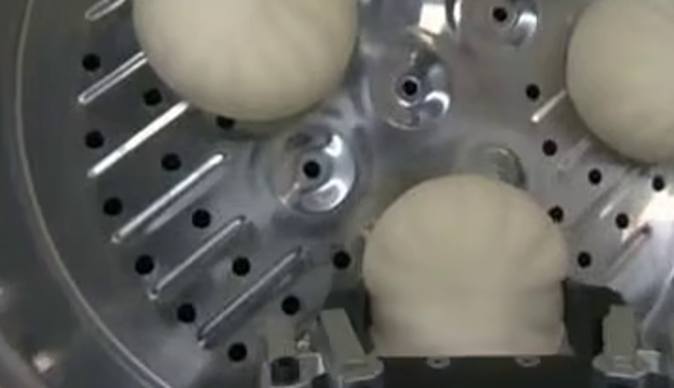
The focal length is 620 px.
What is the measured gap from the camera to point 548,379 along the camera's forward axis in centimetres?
15.0

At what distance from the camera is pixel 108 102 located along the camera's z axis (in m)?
0.239

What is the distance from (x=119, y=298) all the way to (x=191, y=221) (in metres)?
0.035

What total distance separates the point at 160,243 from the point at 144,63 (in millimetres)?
67

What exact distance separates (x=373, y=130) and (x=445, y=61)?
0.039 m

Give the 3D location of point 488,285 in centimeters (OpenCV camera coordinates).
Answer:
(5.3, 3.2, 21.1)

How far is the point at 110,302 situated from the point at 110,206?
0.034 m

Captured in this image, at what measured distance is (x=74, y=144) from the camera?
236 millimetres

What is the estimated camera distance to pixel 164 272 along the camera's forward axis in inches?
9.33

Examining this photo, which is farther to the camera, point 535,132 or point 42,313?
point 535,132

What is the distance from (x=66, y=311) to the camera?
0.226 metres

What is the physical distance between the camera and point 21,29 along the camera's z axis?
0.756 ft

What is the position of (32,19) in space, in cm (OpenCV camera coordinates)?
(-10.5, -6.2, 23.3)

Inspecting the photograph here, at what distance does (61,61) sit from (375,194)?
122mm

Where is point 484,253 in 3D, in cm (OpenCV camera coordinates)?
(5.2, 2.1, 21.3)

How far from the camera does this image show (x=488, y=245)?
214mm

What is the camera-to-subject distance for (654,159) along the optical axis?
0.727 feet

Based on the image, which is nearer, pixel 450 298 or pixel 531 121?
pixel 450 298

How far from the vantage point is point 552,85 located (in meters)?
0.235

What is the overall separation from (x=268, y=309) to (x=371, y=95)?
0.291ft

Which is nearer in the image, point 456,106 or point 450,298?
point 450,298
